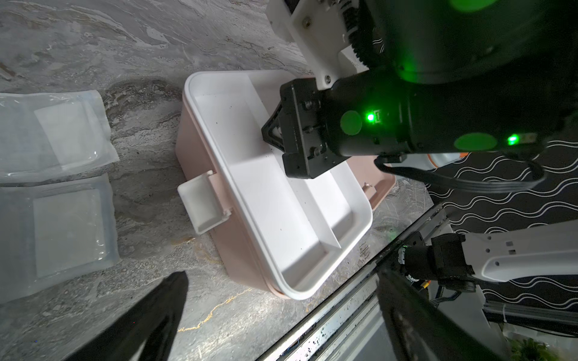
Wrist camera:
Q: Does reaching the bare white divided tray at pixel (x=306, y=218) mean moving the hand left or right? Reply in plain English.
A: With respect to the fingers, the bare white divided tray at pixel (x=306, y=218) is located on the right.
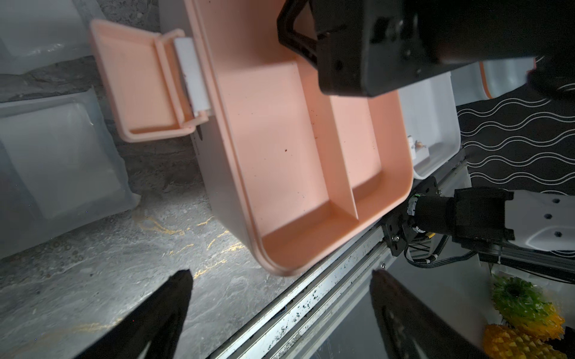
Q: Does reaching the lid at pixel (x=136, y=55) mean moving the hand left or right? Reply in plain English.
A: With respect to the fingers, the lid at pixel (x=136, y=55) is located on the left.
